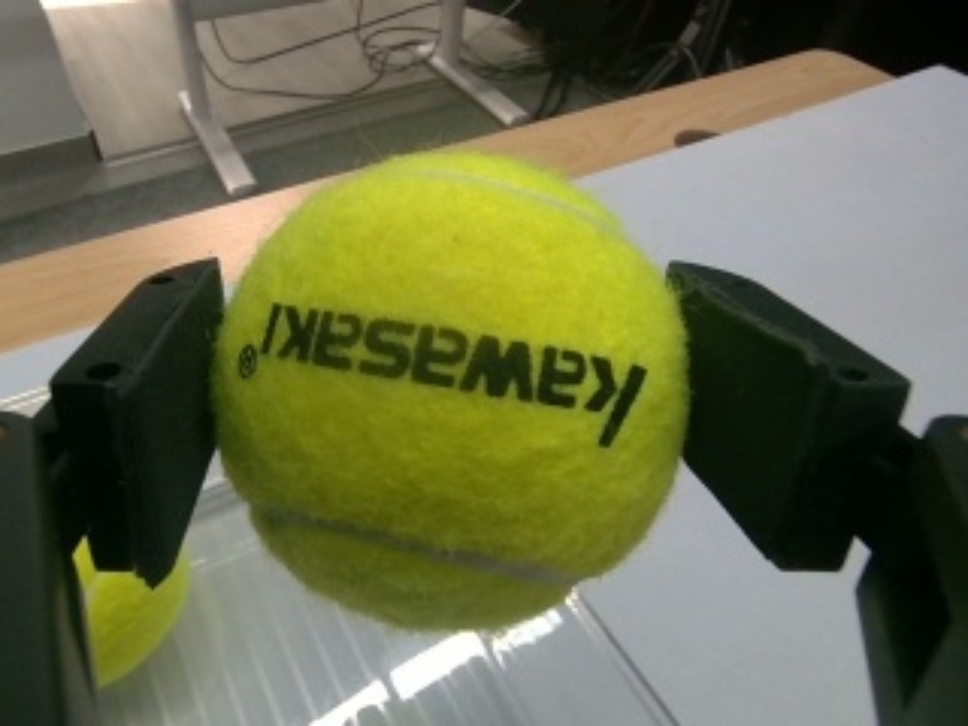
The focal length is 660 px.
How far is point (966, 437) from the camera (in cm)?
7.1
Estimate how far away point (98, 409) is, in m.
0.075
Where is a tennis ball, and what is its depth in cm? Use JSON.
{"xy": [449, 370], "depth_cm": 8.1}
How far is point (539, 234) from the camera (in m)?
0.085
